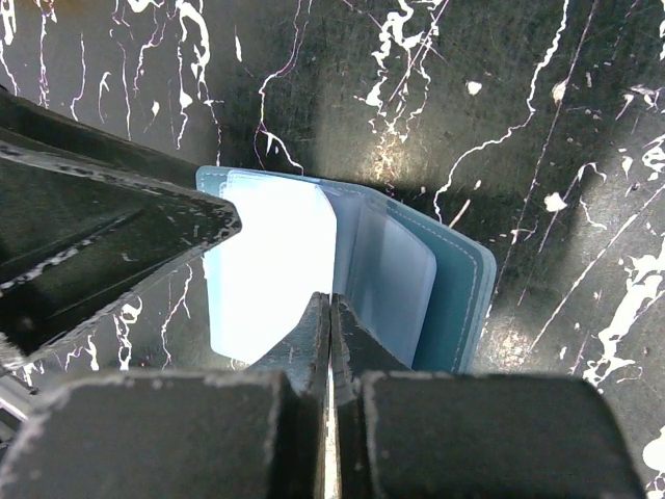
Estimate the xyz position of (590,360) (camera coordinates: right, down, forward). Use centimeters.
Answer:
(9.4, 3.9, 14.8)

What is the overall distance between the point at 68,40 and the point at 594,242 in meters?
0.274

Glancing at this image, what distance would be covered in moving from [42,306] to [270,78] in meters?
0.121

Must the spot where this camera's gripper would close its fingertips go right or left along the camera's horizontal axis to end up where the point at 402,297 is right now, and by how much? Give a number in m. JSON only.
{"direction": "right", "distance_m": 0.027}

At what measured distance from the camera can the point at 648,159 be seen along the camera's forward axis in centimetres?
12.5

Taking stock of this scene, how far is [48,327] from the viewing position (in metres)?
0.122

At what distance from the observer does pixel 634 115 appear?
0.124 meters

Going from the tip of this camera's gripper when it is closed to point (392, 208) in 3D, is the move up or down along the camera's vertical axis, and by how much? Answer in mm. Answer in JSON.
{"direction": "up", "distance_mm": 37}

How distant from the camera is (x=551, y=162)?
0.137 metres

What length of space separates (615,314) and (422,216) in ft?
0.247

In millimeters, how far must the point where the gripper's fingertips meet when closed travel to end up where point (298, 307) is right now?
47

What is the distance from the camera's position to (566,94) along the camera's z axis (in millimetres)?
130

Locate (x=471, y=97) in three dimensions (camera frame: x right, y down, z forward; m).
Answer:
(0.047, -0.055, 0.142)

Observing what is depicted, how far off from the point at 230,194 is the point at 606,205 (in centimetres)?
14.9

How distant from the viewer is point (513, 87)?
0.445 feet

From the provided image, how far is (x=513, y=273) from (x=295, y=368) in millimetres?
104

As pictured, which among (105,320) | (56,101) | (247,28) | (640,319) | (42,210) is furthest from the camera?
(105,320)

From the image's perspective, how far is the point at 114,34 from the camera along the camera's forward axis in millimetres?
205

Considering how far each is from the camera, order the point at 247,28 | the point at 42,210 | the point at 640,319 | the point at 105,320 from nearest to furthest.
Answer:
the point at 42,210 < the point at 640,319 < the point at 247,28 < the point at 105,320

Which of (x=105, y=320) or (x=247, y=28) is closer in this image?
(x=247, y=28)

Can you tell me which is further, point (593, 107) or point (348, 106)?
point (348, 106)

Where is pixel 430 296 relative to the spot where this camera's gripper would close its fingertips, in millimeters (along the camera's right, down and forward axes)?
(38, -3, 6)

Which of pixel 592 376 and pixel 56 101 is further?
pixel 56 101

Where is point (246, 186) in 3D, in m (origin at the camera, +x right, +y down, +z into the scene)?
(-0.041, -0.031, 0.185)

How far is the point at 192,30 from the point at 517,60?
0.141 m

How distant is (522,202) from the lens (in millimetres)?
144

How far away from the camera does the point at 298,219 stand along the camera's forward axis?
7.05 inches
